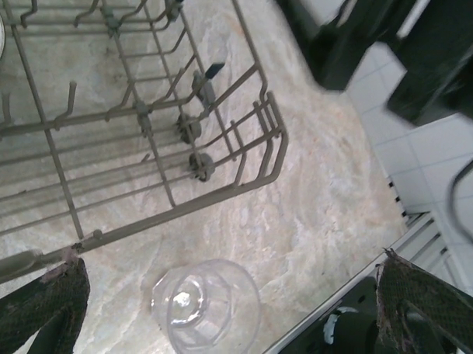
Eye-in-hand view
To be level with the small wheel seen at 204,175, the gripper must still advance 224 mm.
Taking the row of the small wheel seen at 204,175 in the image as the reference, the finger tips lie below it.
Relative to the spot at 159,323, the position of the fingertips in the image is higher.
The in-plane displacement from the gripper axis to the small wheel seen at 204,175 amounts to 31 mm to the left and 86 mm down.
